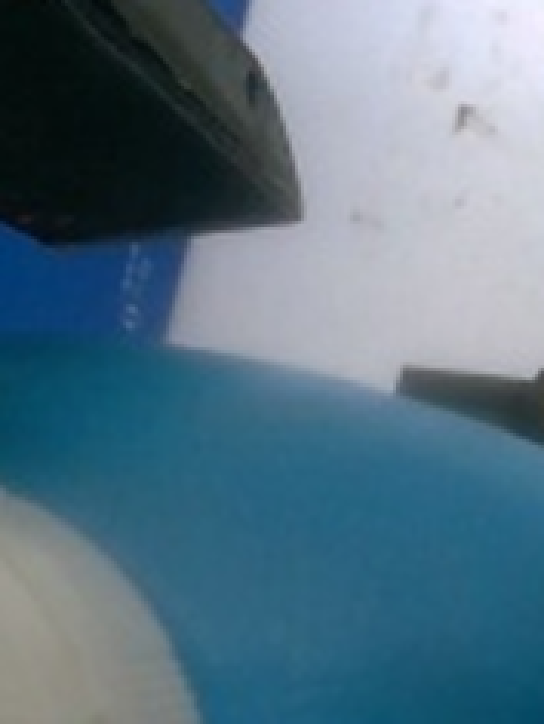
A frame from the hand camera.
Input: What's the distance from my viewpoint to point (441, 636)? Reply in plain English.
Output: 81 mm or so.
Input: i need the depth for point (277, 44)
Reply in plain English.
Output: I'd say 387 mm.
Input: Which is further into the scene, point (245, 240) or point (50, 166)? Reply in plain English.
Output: Point (245, 240).
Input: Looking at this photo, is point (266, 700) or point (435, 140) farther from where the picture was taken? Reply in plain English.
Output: Point (435, 140).
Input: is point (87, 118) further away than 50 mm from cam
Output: yes
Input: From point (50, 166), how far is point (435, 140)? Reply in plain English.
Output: Just about 269 mm.
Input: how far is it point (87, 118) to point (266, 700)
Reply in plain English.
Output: approx 52 mm
